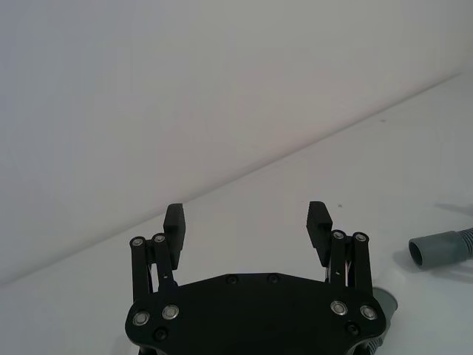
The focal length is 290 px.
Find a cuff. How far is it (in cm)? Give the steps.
Pixel: (436, 251)
Endpoints: (436, 234), (442, 265)
Size in the image = √((442 - 436)² + (265 - 234)²) = 32 px
Actual size ≈ 2.6 cm
Depth = focal length · actual size / size in the image = 290 · 2.6 / 32 = 23.6 cm
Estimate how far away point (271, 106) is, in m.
0.425
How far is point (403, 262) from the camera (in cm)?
26.7
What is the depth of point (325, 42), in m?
0.431
